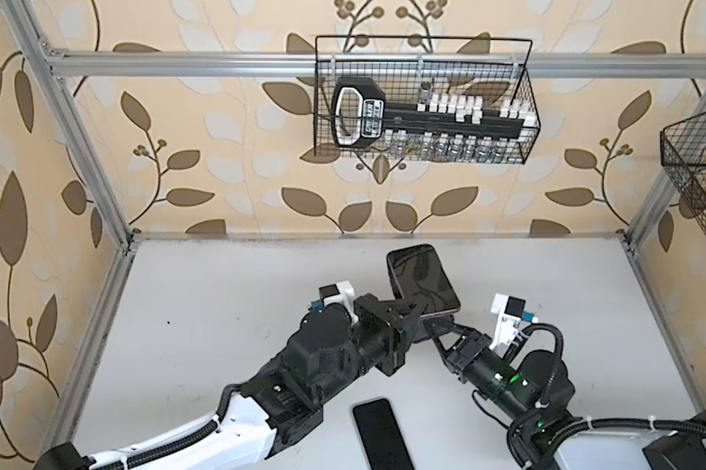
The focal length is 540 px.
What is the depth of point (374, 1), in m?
0.868
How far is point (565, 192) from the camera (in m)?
1.151
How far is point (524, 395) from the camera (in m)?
0.685
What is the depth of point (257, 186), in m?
1.156
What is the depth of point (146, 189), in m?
1.170
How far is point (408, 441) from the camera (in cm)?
91.2
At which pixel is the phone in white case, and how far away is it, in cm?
(384, 445), 90.1 cm
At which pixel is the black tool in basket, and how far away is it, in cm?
(361, 116), 85.3 cm
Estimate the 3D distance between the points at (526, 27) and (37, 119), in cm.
85.7
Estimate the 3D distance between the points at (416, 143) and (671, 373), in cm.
64.9
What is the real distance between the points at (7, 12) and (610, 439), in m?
1.056
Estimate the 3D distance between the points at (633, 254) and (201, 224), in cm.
99.6
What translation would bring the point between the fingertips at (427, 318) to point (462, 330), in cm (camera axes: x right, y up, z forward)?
4.7, -1.5, -3.9
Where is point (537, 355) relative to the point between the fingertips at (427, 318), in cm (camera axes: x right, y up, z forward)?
12.0, -3.9, -14.3
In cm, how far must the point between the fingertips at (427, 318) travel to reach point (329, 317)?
28.1
